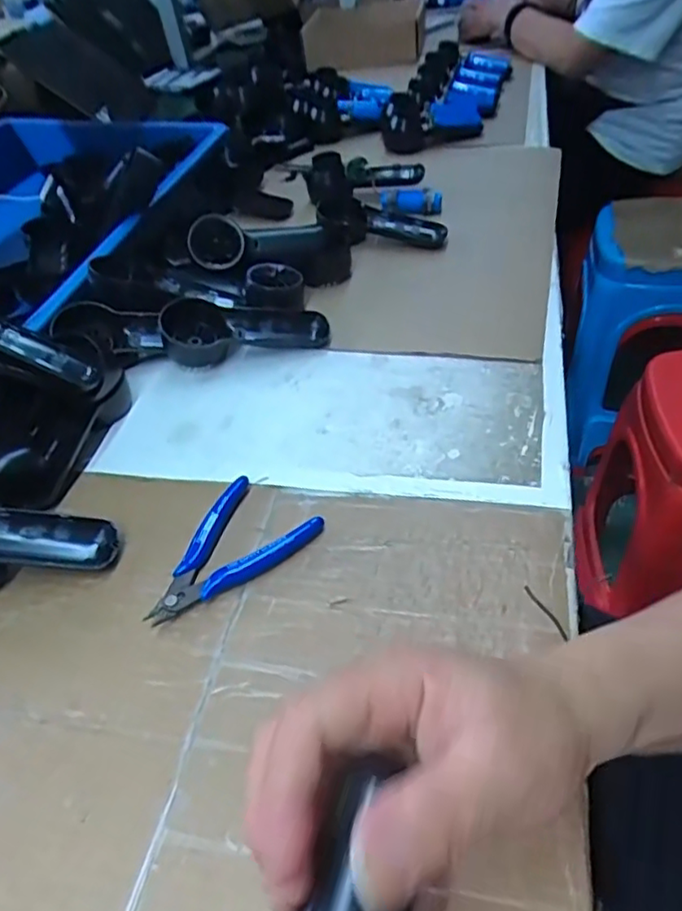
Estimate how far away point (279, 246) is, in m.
0.630
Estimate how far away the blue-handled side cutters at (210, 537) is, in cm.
41.2
